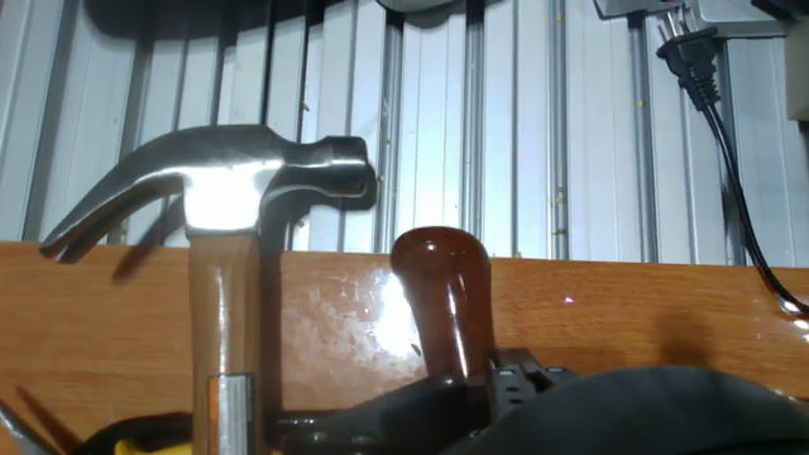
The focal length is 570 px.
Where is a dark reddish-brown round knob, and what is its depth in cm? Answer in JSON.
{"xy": [439, 258], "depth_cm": 23.8}
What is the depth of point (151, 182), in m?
0.234
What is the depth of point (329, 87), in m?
0.315
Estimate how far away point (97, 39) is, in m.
0.320
